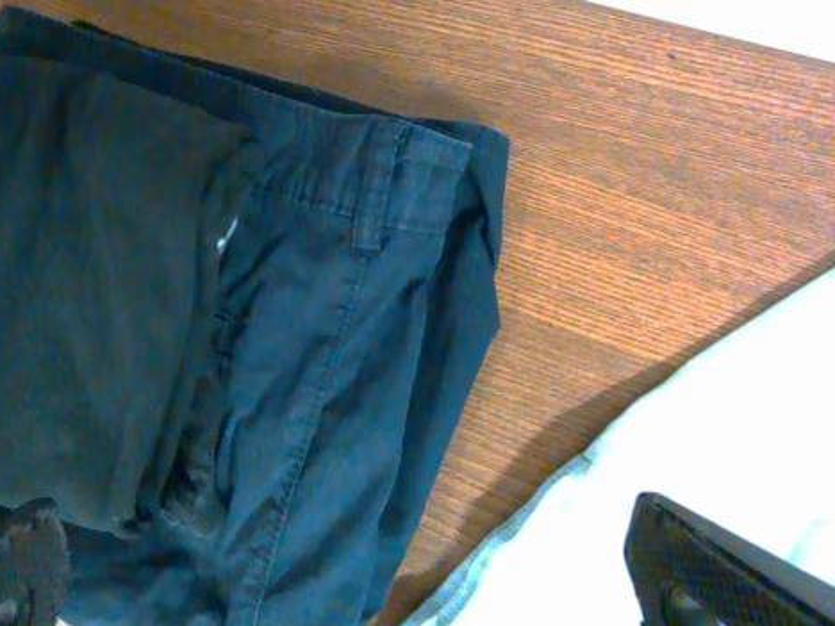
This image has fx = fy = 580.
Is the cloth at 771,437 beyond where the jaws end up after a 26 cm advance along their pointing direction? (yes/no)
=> no
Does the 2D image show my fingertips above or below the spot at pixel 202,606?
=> In the 2D image, the fingertips are above the spot at pixel 202,606.
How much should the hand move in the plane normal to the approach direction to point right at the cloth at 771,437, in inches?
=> Go 6.8 in to the right and 3.0 in down.
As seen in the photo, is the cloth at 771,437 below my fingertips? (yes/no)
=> No.
